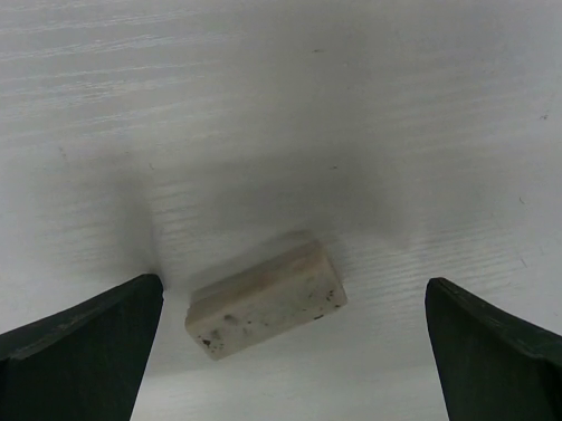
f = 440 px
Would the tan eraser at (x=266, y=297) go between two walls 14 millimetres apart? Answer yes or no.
no
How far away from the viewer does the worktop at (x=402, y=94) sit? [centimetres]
12.7
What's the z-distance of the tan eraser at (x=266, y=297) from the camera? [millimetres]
145
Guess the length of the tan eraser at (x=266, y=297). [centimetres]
5.4
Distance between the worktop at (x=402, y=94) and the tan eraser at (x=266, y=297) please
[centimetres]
7.6
